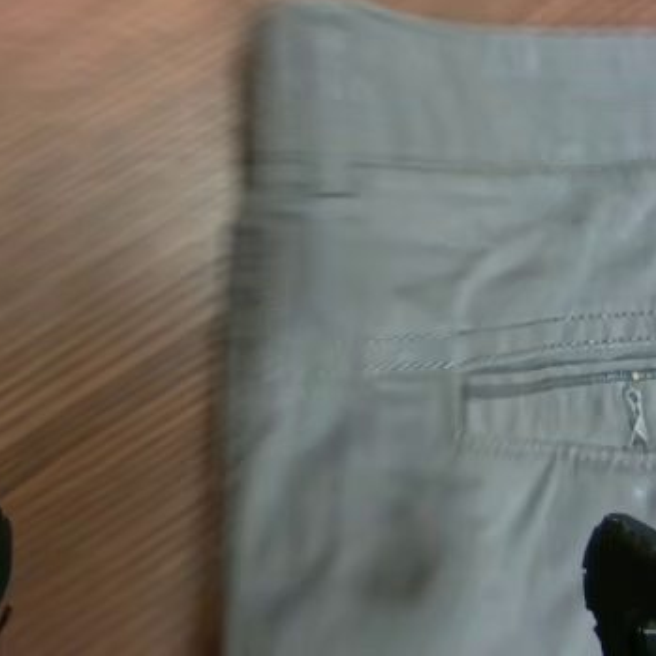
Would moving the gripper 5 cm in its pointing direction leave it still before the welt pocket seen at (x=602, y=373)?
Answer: yes
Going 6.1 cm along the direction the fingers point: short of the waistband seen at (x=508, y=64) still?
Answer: yes
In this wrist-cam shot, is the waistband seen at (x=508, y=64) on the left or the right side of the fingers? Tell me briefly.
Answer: From what I can see, right.
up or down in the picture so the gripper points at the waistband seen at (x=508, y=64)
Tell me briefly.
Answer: Up.
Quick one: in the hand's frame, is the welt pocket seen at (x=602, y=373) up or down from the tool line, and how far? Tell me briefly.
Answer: Go 2.6 cm down.
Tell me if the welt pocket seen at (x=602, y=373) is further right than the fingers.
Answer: yes
